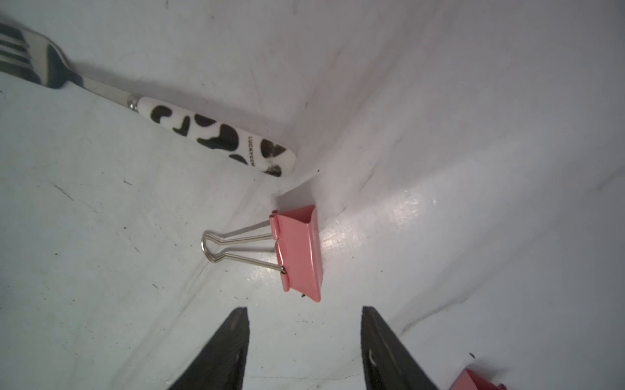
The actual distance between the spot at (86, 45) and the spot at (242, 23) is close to 81 mm.
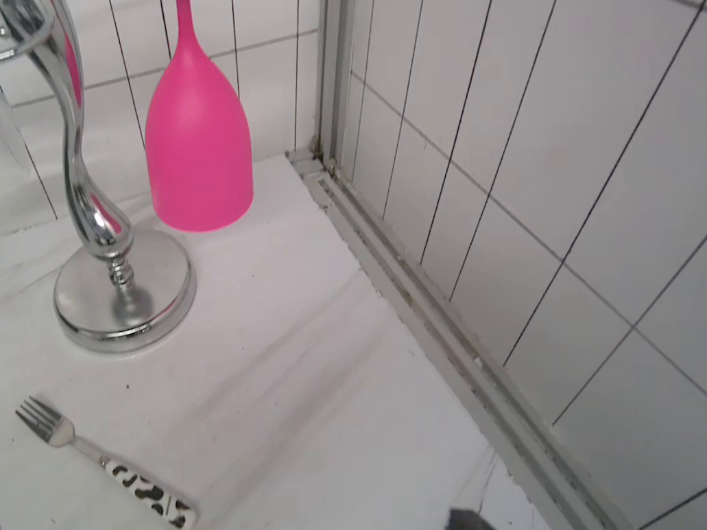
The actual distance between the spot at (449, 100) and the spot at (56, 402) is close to 442 mm.
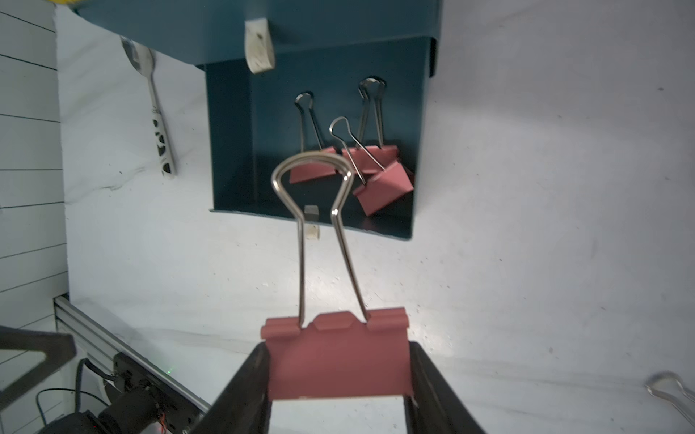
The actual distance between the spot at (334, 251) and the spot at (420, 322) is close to 107 mm.
